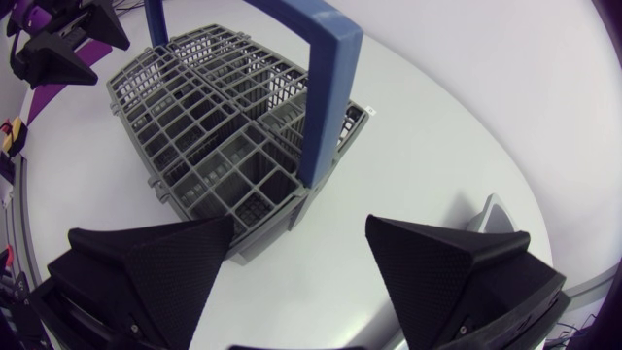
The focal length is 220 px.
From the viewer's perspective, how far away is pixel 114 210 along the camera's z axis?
199 millimetres

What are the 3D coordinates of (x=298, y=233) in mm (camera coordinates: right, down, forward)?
(-4, 75, 229)

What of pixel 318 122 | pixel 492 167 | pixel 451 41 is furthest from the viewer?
pixel 451 41

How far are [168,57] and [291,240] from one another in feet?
0.742

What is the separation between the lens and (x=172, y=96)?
0.464ft

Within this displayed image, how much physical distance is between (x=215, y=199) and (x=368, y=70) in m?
0.409

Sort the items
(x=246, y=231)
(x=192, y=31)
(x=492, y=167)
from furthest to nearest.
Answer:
(x=492, y=167)
(x=192, y=31)
(x=246, y=231)

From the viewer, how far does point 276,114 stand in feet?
0.498

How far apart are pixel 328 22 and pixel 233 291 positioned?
8.97 inches

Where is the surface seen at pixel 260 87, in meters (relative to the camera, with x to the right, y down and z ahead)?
(-0.032, -0.059, 0.163)

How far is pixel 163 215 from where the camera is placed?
0.696 ft

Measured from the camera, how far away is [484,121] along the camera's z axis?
0.416 m

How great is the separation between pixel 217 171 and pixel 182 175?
0.076 ft

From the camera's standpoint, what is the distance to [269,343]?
0.538 feet

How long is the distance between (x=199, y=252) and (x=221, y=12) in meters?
0.647

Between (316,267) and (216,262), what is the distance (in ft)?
0.515

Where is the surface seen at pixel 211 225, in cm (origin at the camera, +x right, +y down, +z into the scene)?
(-3.5, 2.4, 7.8)

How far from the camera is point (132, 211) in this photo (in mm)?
205

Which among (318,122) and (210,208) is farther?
(210,208)

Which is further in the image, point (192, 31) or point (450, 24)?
point (450, 24)

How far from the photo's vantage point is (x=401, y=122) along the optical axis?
13.61 inches

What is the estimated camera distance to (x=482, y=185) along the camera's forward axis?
0.309 metres

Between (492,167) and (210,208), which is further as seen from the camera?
(492,167)
